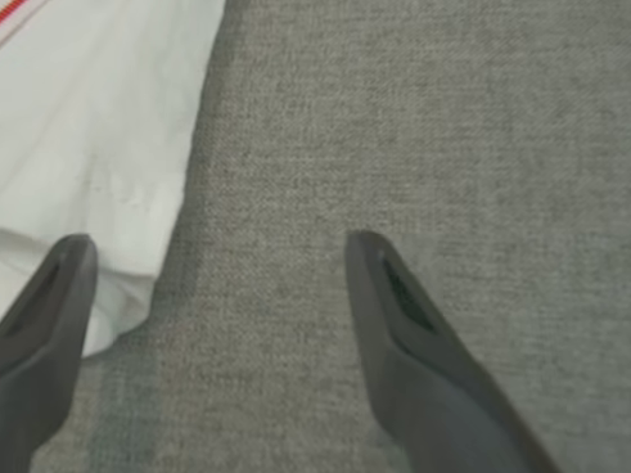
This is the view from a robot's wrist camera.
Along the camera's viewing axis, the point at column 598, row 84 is 13.2 cm out.
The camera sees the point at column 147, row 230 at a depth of 11.7 cm.
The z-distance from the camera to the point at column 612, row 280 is 11.6 cm.
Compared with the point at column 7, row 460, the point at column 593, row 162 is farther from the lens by 5.6 cm.
